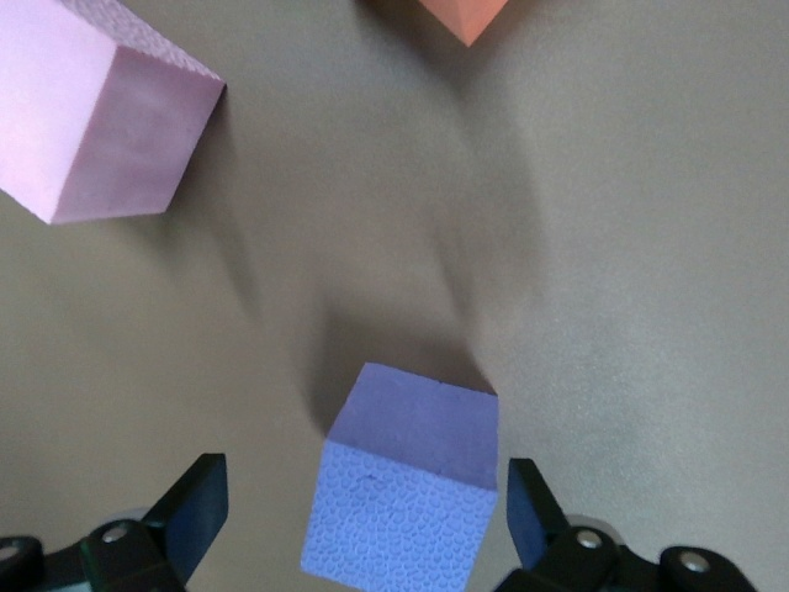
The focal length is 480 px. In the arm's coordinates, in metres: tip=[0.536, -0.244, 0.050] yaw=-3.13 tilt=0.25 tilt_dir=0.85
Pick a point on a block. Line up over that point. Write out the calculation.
Block: pixel (107, 105)
Where the gripper would land: (368, 482)
Error right in the picture ≈ -0.078 m
Error up in the picture ≈ 0.125 m
Picture right, in the arm's axes = (cos(yaw), sin(yaw)) = (cos(-3.13), sin(-3.13)) = (-1.000, -0.012)
Picture up, in the arm's axes = (-sin(yaw), cos(yaw)) = (0.012, -1.000)
Move = error right × picture right + error up × picture up = -0.078 × (-1.000, -0.012) + 0.125 × (0.012, -1.000) = (0.080, -0.124) m
Goal = tip + move = (0.536, -0.244) + (0.080, -0.124) = (0.616, -0.368) m
Distance to move = √(0.080² + (-0.124)²) = 0.148 m
Lined up before moving (within 0.02 m)? 0.148 ≥ 0.02, so no
